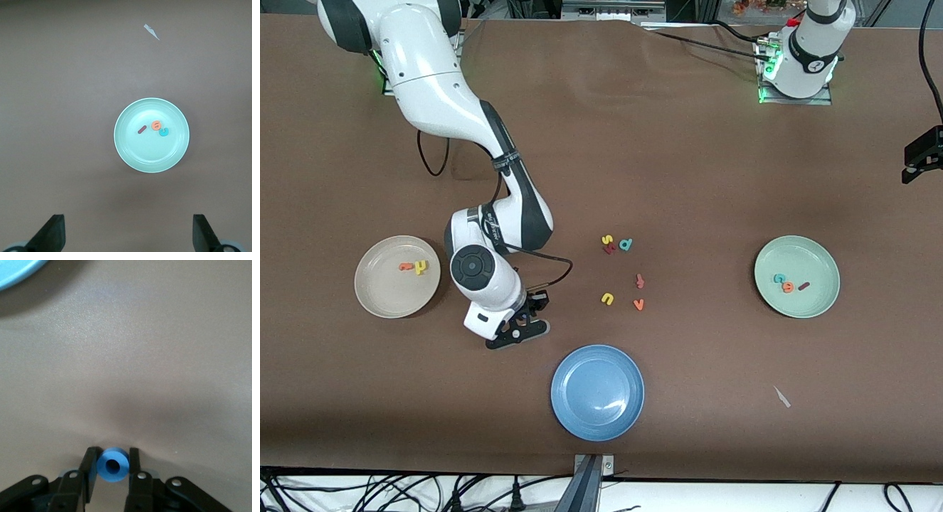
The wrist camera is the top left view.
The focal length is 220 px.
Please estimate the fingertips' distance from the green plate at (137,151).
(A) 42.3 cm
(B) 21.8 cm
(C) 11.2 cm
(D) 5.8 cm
A

